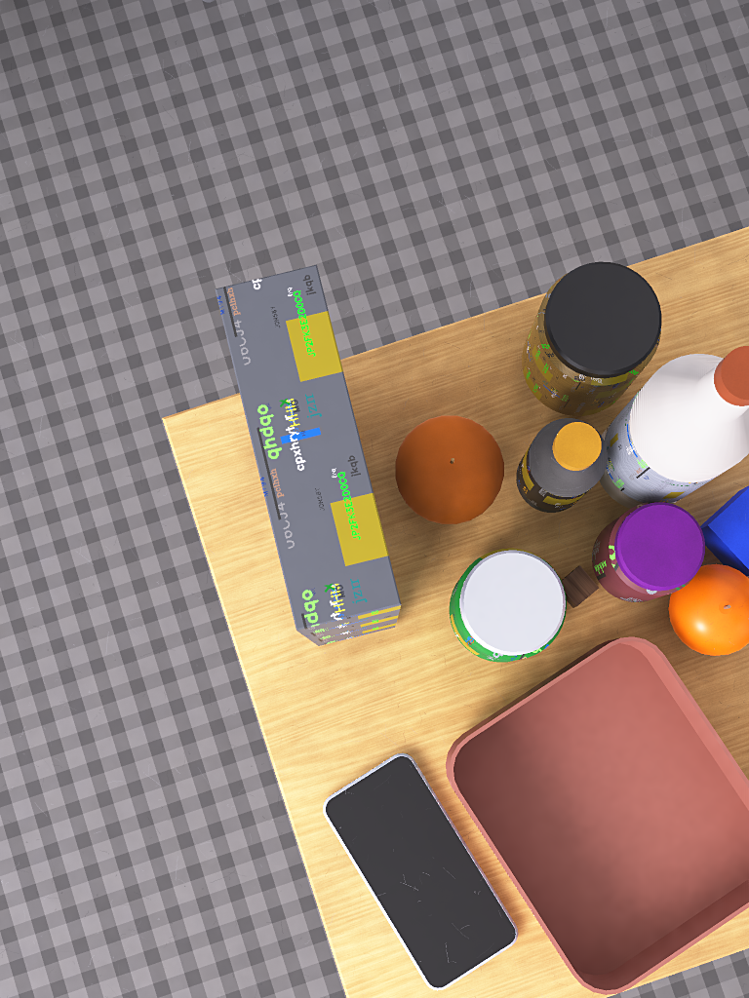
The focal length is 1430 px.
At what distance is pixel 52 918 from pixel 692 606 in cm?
121.0

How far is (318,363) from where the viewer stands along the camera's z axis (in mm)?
786

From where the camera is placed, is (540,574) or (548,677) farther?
(548,677)

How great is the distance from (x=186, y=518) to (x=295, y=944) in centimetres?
59.1

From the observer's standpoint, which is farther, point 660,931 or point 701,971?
point 701,971

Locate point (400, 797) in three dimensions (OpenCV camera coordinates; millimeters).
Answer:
(19, 215, 1029)

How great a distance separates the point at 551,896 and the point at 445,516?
11.17 inches

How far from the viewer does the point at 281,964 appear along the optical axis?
1.891m

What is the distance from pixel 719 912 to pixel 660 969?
0.217 feet

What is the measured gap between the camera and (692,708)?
998 millimetres

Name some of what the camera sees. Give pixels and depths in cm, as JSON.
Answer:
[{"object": "jar", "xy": [591, 338], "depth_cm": 94.4}]

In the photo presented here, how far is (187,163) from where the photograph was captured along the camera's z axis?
2.037 m

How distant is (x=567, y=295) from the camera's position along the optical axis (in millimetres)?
948

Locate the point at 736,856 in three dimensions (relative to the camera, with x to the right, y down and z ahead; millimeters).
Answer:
(261, 257, 1028)

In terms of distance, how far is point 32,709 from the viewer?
1.936 meters

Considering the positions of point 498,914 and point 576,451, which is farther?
point 498,914

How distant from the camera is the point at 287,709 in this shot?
104.6 cm

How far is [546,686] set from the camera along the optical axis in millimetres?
993
